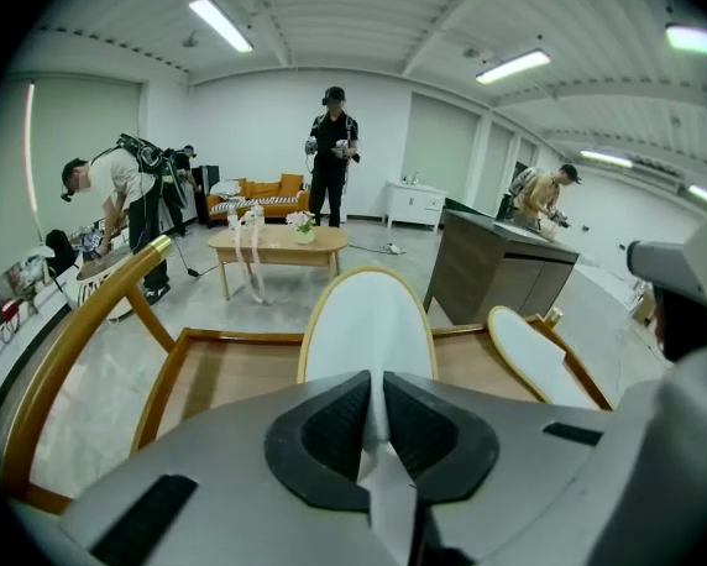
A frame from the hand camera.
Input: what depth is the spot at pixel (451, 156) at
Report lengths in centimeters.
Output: 294
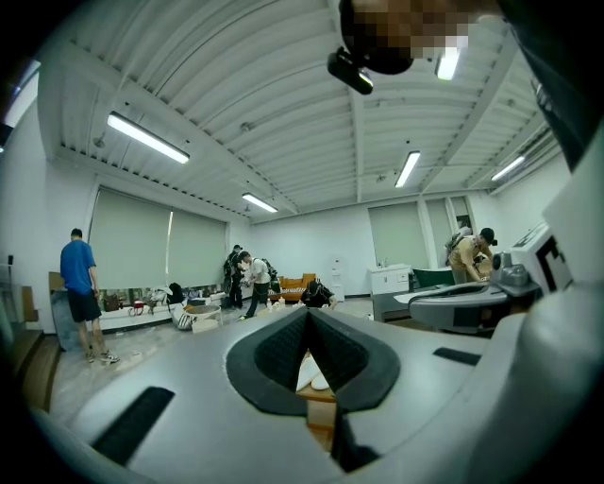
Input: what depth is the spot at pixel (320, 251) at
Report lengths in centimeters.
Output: 408
